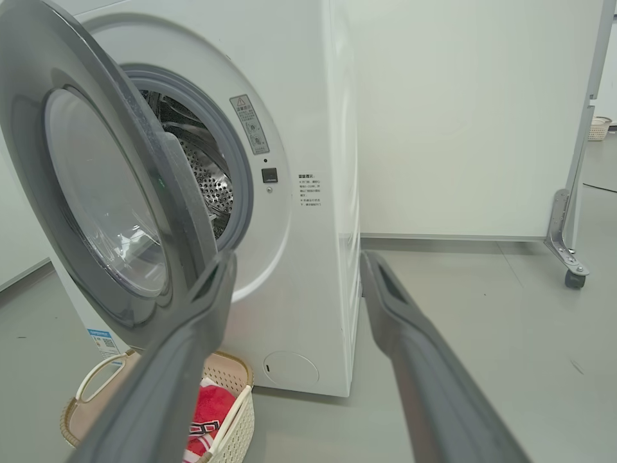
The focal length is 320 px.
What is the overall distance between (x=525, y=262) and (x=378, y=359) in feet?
2.090

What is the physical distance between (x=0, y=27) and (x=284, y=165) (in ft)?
1.112

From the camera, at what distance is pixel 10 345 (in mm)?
883

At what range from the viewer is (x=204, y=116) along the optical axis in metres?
0.439

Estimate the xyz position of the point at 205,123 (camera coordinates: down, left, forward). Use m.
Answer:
(-0.152, 0.147, 0.447)

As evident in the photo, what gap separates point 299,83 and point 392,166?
0.685m

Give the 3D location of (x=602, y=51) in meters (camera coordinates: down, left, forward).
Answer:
(-0.429, -0.698, 0.784)

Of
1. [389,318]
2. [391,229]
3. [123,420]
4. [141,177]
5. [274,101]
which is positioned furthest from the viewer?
[391,229]

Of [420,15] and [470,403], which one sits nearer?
[470,403]

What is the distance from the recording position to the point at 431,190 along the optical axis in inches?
40.74

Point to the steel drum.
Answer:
(205, 177)

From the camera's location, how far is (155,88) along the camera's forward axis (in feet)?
1.392

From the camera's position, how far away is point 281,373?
24.19 inches

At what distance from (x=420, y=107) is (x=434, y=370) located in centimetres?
98.4

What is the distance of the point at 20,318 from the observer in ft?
3.386

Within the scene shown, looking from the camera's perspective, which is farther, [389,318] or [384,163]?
[384,163]

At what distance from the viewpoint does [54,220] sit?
48.4 cm

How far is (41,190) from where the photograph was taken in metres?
0.457
